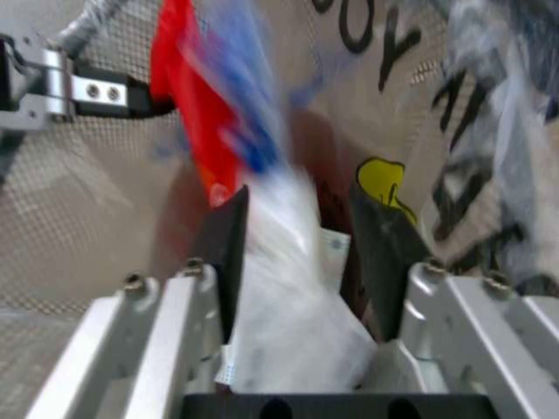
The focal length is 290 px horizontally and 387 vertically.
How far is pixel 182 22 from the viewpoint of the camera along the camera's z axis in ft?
0.525

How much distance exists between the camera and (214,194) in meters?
0.172

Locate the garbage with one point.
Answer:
(286, 280)
